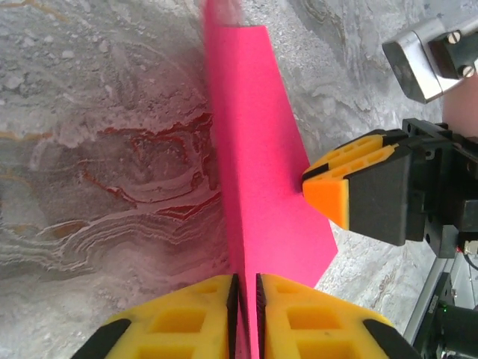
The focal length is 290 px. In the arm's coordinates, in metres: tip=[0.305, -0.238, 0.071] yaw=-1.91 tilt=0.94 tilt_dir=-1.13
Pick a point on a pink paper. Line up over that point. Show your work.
Pink paper: at (278, 235)
Spot straight below the gripper: (156, 269)
Offset right in the image ≈ 0.088 m
Offset up in the image ≈ 0.014 m
Image right, in the arm's axes = (cos(yaw), sin(yaw)) = (cos(-1.91), sin(-1.91)) = (-0.333, -0.943)
Image up, in the arm's axes = (-sin(yaw), cos(yaw)) = (0.943, -0.333)
Move = offset right × image right + offset up × image up = 0.088 × (-0.333, -0.943) + 0.014 × (0.943, -0.333) = (-0.016, -0.088) m
Goal = tip + move = (0.305, -0.238) + (-0.016, -0.088) = (0.289, -0.326) m
Distance to move = √((-0.016)² + (-0.088)²) = 0.089 m
Lined up already (within 0.02 m)? 0.089 ≥ 0.02, so no
